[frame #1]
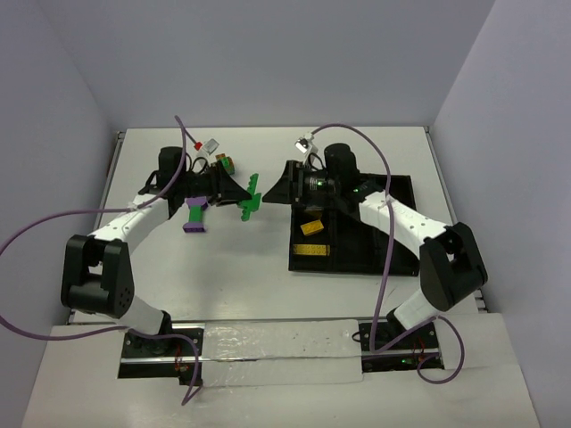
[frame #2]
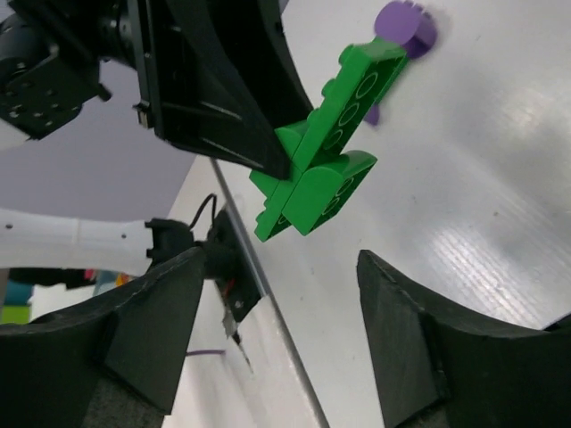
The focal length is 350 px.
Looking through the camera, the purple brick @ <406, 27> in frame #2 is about 0.34 meters away.
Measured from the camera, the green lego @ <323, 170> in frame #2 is 0.16 meters away.
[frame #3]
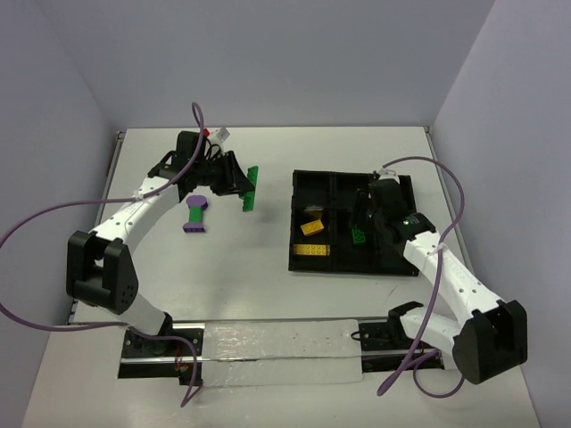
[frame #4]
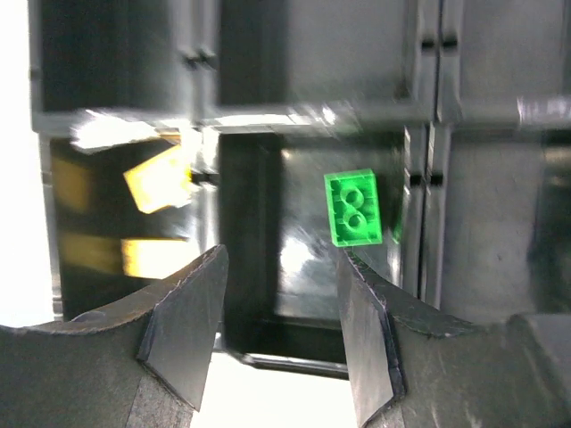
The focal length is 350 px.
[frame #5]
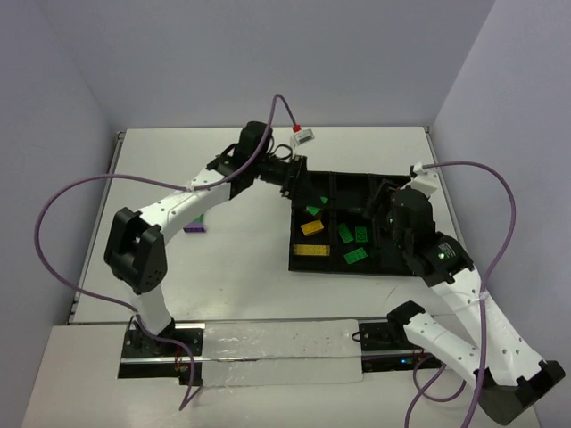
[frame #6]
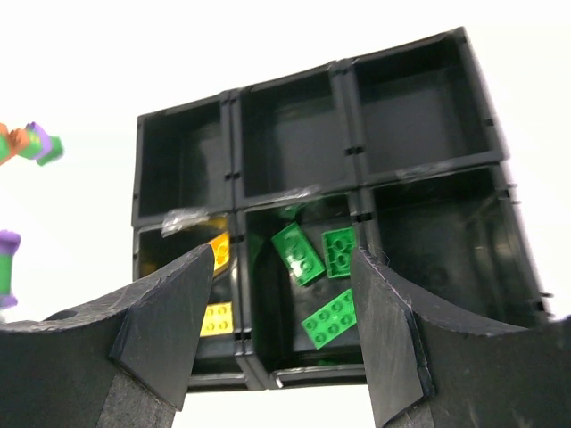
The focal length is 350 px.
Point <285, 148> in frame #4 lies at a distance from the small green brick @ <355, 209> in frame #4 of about 0.07 meters.
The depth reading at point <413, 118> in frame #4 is 0.16 meters.
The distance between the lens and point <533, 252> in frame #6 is 0.33 meters.
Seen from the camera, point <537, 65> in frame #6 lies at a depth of 0.37 meters.
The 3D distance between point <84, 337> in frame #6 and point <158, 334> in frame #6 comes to 0.03 meters.
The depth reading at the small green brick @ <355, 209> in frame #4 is 0.23 meters.
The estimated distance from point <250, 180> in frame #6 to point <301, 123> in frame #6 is 0.12 meters.
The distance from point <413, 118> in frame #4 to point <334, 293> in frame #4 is 0.15 meters.
